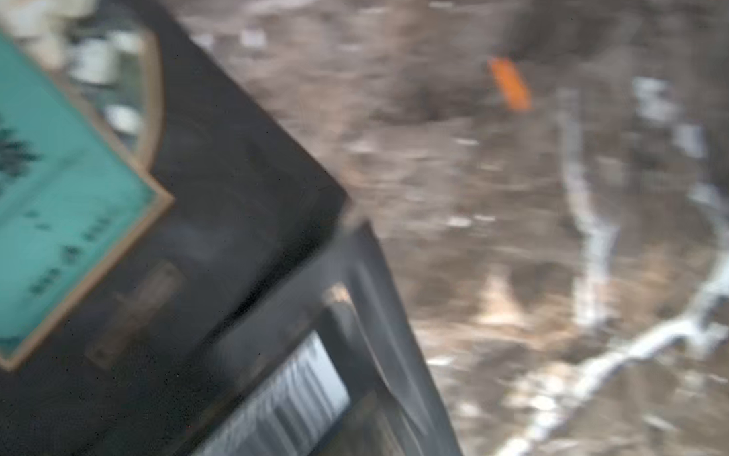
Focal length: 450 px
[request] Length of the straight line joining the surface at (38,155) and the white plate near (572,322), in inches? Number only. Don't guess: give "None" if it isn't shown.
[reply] None
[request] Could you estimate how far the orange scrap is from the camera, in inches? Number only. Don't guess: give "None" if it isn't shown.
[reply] 5.5
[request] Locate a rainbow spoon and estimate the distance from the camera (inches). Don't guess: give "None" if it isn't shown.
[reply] None
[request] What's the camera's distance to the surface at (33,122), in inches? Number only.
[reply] 2.4
